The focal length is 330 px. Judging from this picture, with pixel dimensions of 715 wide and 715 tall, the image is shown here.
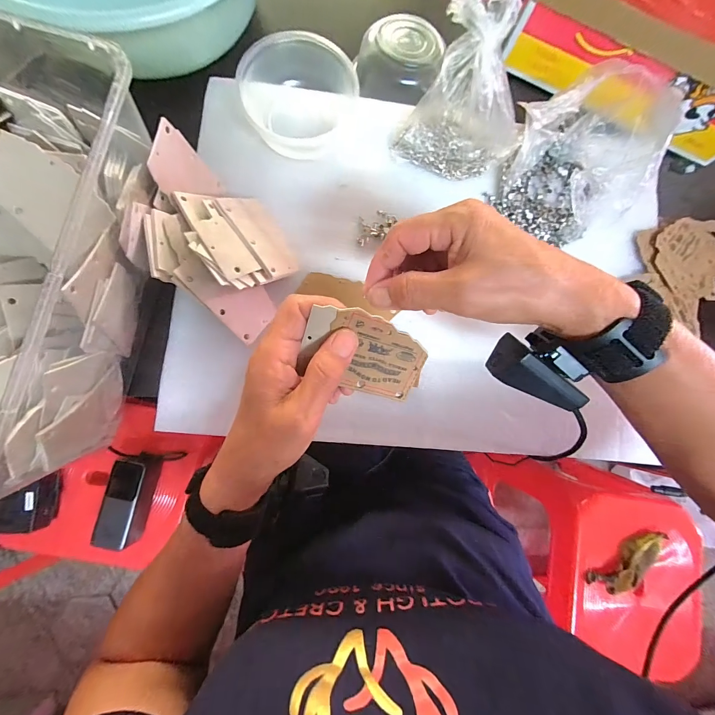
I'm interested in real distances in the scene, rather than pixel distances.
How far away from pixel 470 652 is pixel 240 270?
30.9cm

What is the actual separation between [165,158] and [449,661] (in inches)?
15.77

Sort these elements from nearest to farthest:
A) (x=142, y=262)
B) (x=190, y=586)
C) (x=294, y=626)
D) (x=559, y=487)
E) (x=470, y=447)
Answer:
1. (x=294, y=626)
2. (x=190, y=586)
3. (x=142, y=262)
4. (x=470, y=447)
5. (x=559, y=487)

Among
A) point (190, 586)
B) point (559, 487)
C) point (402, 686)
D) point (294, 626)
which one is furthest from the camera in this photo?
point (559, 487)

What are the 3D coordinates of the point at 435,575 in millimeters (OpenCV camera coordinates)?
(66, 183, 278)

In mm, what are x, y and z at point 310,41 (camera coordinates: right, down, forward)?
(-45, -298, 313)

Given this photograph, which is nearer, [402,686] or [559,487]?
[402,686]

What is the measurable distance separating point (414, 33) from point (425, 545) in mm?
502

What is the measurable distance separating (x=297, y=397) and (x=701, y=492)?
0.275 m

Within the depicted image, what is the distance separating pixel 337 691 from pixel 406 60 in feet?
1.687

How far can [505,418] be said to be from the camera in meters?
0.342

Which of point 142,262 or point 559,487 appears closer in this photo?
point 142,262

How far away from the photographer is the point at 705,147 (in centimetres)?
40.1

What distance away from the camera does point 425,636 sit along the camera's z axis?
0.201 metres

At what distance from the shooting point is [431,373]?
1.109 ft

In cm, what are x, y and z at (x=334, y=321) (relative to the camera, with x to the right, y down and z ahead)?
(-1.5, -2.3, 21.0)

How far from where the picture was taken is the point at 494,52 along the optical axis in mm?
278

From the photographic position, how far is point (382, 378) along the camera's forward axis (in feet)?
0.763

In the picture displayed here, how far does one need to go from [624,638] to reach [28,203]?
1.002m

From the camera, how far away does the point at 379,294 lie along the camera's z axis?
216 mm

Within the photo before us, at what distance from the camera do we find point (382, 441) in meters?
0.333

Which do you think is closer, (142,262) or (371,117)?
(142,262)

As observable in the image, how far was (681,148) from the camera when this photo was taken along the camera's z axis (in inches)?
16.46
